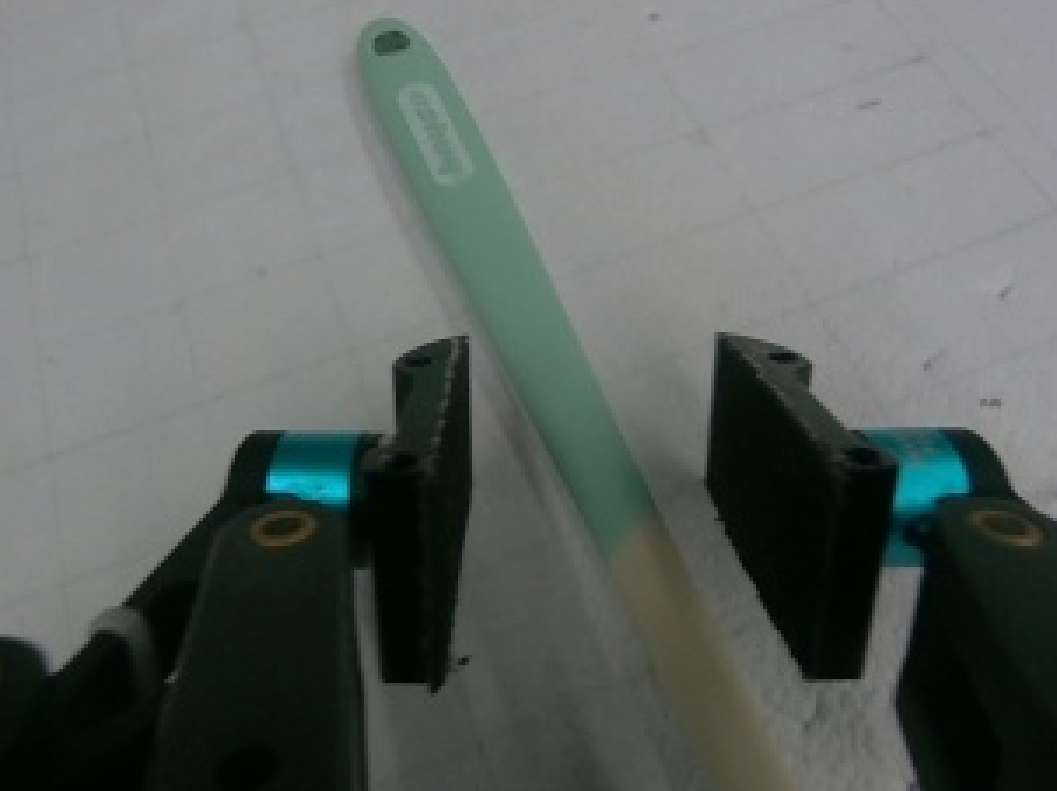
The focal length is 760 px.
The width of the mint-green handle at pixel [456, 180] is 1.3cm.
